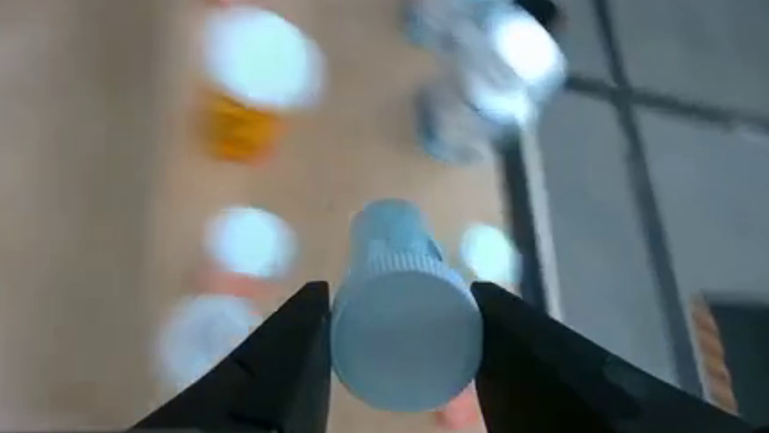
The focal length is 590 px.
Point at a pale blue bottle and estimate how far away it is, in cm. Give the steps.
Pixel: (405, 331)
Opposite edges: (333, 305), (476, 305)
Span in pixels = 476 − 333 = 143 px
Real span ≈ 2.3 cm
Distance = focal length × real span / span in pixels = 590 × 2.3 / 143 = 9.5 cm
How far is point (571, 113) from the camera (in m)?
1.613
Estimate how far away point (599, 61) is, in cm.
174.3
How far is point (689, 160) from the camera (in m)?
1.732
